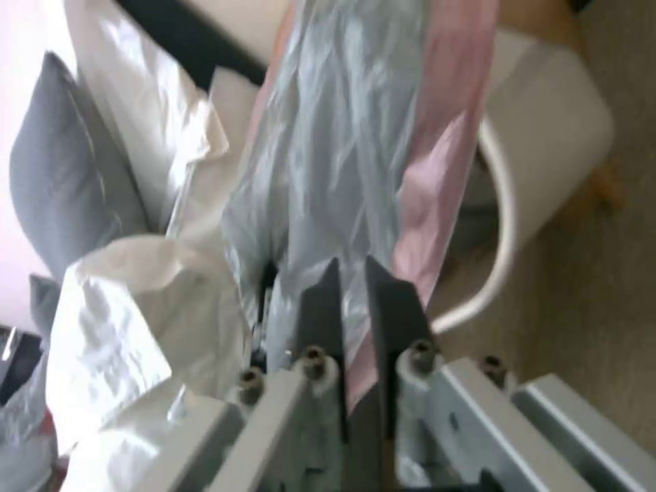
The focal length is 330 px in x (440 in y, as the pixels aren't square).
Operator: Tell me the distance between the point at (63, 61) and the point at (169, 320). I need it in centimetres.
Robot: 50.5 cm
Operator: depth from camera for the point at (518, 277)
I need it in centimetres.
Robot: 60.9 cm
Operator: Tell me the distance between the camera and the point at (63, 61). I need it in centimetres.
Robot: 64.4 cm
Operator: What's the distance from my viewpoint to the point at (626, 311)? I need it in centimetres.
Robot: 47.0 cm
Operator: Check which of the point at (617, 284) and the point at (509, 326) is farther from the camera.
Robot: The point at (509, 326)
